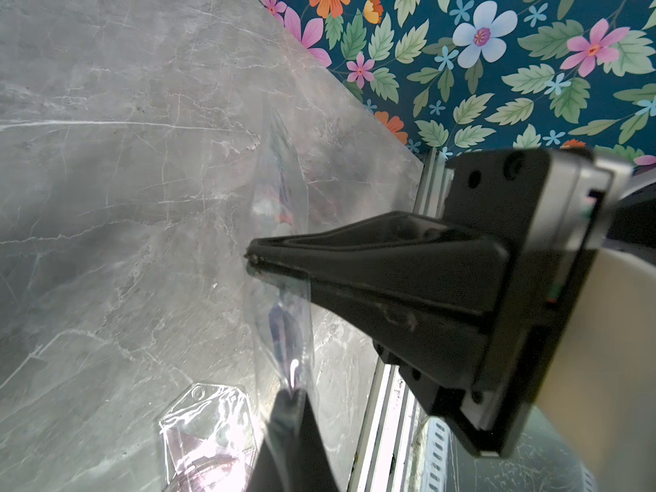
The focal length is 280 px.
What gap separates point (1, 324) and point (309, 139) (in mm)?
404

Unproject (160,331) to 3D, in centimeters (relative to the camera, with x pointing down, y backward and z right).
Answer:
(7.6, -24.1, -15.9)

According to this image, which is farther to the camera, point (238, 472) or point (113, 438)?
point (238, 472)

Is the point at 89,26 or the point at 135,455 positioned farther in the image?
the point at 89,26

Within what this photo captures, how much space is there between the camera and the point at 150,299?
9.65 inches

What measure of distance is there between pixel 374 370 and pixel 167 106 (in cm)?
40.9

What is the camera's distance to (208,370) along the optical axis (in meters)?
0.25

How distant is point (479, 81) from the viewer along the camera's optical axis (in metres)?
0.54

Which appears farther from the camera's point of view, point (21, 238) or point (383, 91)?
point (383, 91)

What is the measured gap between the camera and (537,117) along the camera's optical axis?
21.42 inches

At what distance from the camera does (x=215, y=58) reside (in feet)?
1.27

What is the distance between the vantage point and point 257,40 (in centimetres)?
45.3

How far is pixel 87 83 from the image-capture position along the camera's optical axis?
273mm

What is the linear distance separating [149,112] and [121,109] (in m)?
0.03

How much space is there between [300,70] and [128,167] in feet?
1.14

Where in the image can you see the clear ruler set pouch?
[283, 192]

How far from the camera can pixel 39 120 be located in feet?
0.78

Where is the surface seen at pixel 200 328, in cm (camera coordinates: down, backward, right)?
(7.8, -26.2, -12.9)
